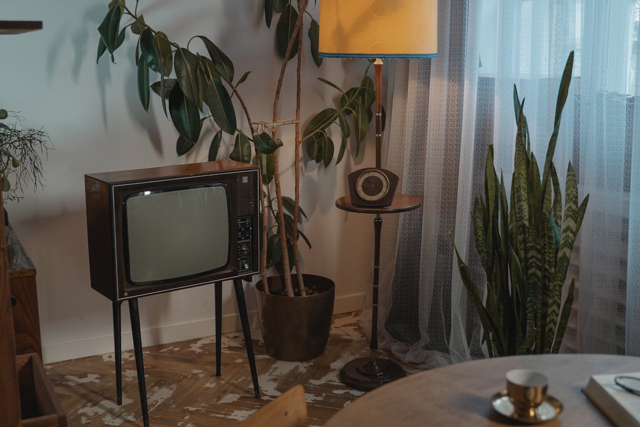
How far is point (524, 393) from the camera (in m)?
0.96
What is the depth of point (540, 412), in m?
0.98
